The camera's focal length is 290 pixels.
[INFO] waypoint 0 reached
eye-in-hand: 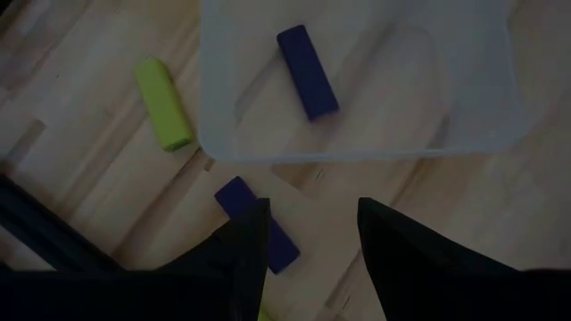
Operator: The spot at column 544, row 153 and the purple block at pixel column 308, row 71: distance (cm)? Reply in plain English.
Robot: A straight line from the spot at column 544, row 153 to the purple block at pixel column 308, row 71 would be 19.6 cm long.
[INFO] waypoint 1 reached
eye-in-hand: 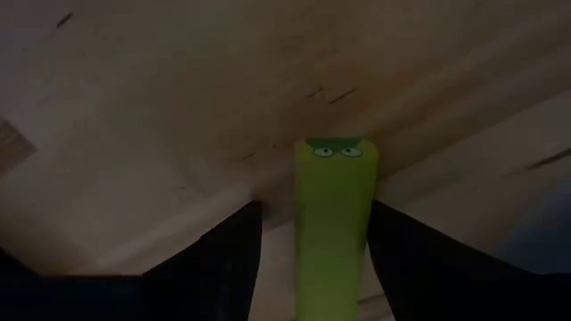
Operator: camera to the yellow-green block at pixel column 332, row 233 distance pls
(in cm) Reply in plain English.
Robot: The depth of the yellow-green block at pixel column 332, row 233 is 9.6 cm.
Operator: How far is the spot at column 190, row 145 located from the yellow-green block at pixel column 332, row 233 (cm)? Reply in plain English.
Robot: Straight-line distance, the spot at column 190, row 145 to the yellow-green block at pixel column 332, row 233: 5.4 cm.
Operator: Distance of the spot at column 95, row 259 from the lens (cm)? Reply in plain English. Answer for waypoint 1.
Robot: From where the picture was taken, the spot at column 95, row 259 is about 11.4 cm away.
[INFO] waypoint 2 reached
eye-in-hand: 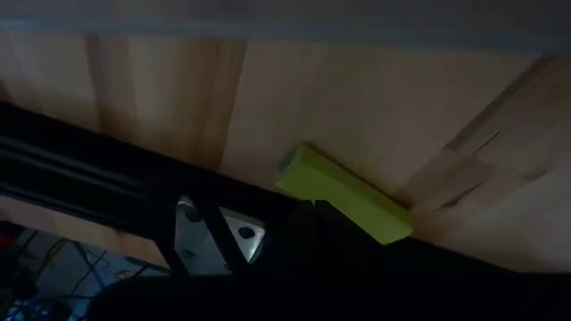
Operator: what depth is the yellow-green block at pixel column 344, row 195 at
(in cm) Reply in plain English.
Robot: The distance from the camera to the yellow-green block at pixel column 344, row 195 is 14.1 cm.
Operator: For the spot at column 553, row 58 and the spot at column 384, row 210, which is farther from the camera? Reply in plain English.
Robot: Of the pair the spot at column 553, row 58 and the spot at column 384, row 210, the one farther out is the spot at column 384, row 210.
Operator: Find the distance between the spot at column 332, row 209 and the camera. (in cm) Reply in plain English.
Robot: The z-distance from the camera to the spot at column 332, row 209 is 9.6 cm.
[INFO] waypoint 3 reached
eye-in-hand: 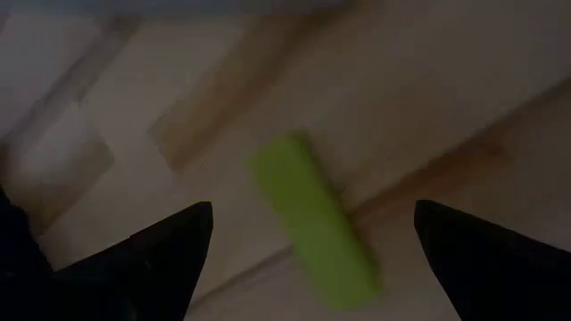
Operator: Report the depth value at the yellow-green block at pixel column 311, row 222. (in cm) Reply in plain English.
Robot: The yellow-green block at pixel column 311, row 222 has a depth from the camera of 12.8 cm.
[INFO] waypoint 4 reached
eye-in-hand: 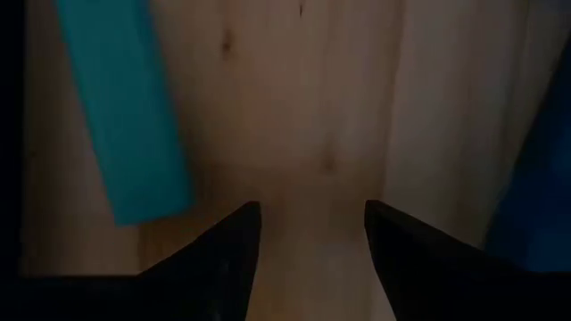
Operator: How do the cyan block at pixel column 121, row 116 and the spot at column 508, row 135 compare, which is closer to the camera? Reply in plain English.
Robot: Weighing the cyan block at pixel column 121, row 116 against the spot at column 508, row 135 for camera distance, the nearer is the cyan block at pixel column 121, row 116.
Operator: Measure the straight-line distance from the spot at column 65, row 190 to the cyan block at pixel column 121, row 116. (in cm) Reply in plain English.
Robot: The direct distance between the spot at column 65, row 190 and the cyan block at pixel column 121, row 116 works out to 3.8 cm.
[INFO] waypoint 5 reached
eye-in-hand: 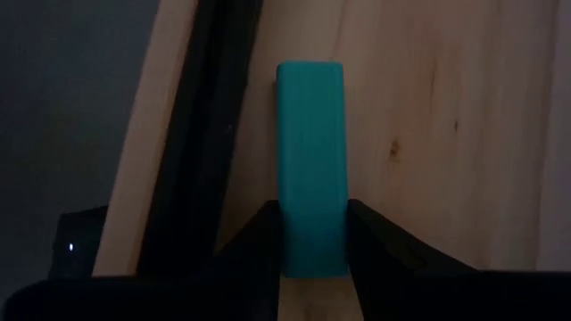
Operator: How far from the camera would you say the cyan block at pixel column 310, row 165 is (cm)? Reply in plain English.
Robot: Relative to the camera, the cyan block at pixel column 310, row 165 sits at a depth of 9.7 cm.
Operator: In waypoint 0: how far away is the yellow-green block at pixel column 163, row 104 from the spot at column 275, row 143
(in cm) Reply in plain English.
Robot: A string stretched from the spot at column 275, row 143 to the yellow-green block at pixel column 163, row 104 would measure 9.5 cm.
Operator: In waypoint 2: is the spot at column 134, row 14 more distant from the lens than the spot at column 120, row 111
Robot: no
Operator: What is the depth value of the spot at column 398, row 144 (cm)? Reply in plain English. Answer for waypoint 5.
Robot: Along the camera's viewing axis, the spot at column 398, row 144 is 11.4 cm out.
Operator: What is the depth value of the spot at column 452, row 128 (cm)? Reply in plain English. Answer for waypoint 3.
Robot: Measured from the camera, the spot at column 452, row 128 is 11.2 cm away.
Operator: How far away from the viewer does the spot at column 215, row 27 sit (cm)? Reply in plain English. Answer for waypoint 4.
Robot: From where the picture was taken, the spot at column 215, row 27 is about 10.3 cm away.
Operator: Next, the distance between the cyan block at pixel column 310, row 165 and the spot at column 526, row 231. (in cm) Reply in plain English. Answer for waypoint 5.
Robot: The estimated distance from the spot at column 526, row 231 to the cyan block at pixel column 310, row 165 is 9.3 cm.
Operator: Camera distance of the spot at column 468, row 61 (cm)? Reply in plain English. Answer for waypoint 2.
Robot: The camera is separated from the spot at column 468, row 61 by 9.7 cm.
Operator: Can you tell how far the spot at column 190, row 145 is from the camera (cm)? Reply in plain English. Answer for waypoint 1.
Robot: The distance from the camera to the spot at column 190, row 145 is 9.0 cm.
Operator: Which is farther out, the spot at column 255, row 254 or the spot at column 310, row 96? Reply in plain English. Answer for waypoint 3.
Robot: Between the spot at column 255, row 254 and the spot at column 310, row 96, the more distant from the lens is the spot at column 255, row 254.
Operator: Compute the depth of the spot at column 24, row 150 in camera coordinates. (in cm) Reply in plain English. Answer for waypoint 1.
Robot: The distance from the camera to the spot at column 24, row 150 comes out to 9.3 cm.
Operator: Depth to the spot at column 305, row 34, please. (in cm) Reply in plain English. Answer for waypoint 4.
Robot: The spot at column 305, row 34 sits 10.8 cm from the camera.
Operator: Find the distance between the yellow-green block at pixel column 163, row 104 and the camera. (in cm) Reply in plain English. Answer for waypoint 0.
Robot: From where the picture was taken, the yellow-green block at pixel column 163, row 104 is about 23.1 cm away.
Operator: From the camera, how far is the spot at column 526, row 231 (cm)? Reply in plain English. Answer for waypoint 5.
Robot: In camera coordinates, the spot at column 526, row 231 has a depth of 11.4 cm.
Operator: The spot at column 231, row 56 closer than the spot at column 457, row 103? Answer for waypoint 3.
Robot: no
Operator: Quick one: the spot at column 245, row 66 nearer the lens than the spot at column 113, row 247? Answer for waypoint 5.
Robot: no
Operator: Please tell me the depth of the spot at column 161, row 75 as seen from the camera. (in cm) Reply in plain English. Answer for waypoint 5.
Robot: Measured from the camera, the spot at column 161, row 75 is 9.5 cm away.
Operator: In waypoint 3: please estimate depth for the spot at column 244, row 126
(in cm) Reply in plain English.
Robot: In camera coordinates, the spot at column 244, row 126 has a depth of 13.7 cm.
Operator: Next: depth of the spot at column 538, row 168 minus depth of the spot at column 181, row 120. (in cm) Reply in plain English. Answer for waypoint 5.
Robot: Relative to the spot at column 181, row 120, the spot at column 538, row 168 is further back by 2.3 cm.
